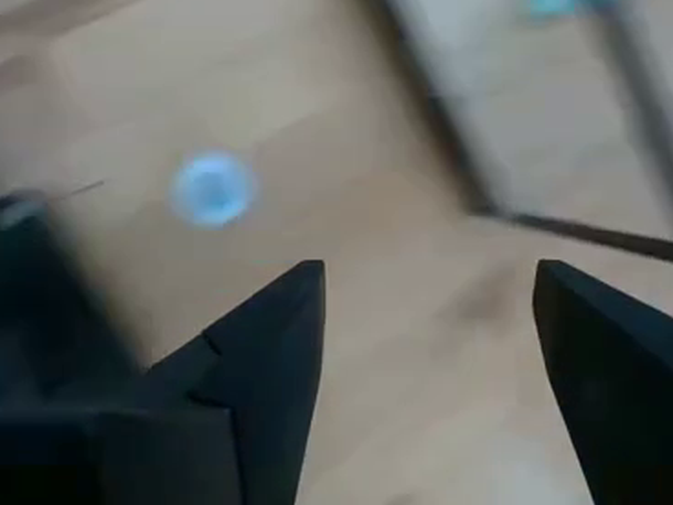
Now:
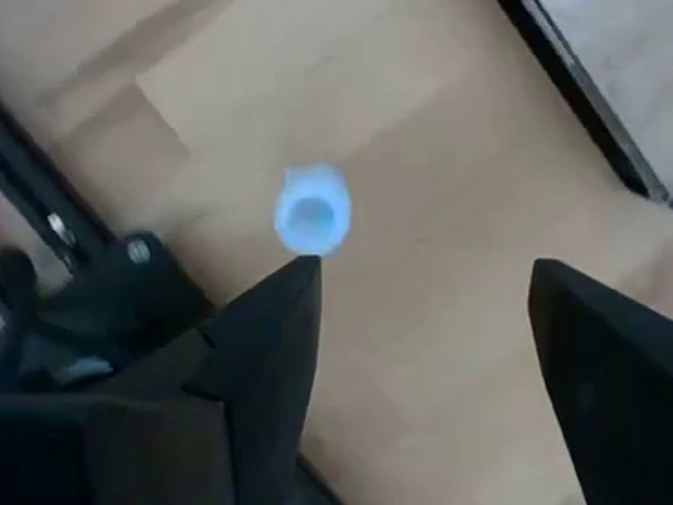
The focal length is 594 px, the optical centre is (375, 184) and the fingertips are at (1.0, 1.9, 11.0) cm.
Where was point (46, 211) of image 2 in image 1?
out of view
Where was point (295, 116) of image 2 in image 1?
[194, 108]
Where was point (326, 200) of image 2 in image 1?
[230, 175]
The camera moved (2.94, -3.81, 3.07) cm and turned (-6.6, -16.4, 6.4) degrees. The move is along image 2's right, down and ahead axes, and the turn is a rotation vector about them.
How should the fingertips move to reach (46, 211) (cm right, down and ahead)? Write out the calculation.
Same point in image 1: out of view, so can't triangulate
Depth by eye ~ 28.4 cm
Right of the camera ~ -15.9 cm
Down from the camera ~ 1.3 cm
Offset = (right, down, depth) - fingertips = (-15.9, 1.3, 28.4) - (1.0, 1.9, 11.0) = (-16.9, -0.6, 17.4) cm
If I closed now, would that point be between the fingertips? no
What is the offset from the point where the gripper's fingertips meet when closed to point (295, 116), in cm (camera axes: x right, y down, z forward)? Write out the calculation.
Same point in image 1: (194, 108)
Lens distortion: small
Without the rotation = (194, 108) rotated by (6.6, 16.4, -6.4) degrees = (357, 53)
Shift in y = 53 - 116 = -63 px
Pixels from centre = 53 - 184 = -131 px
Depth = (focal length * move down - pixels from centre * move ahead) / shift = (594 * (-3.81) - (-131) * 3.07) / (-63) = (-2263.14 - (-402.17)) / (-63) = -1860.97 / (-63) = 29.5 cm
Right of the camera = (x - centre x) * depth / focal length = (295 - 375) * 29.5 / 594 = -4.0 cm
Down from the camera = (y - centre y) * depth / focal length = (116 - 184) * 29.5 / 594 = -3.4 cm
Offset = (right, down, depth) - fingertips = (-4.0, -3.4, 29.5) - (1.0, 1.9, 11.0) = (-5.0, -5.3, 18.5) cm
If I closed now, would that point be between the fingertips? no
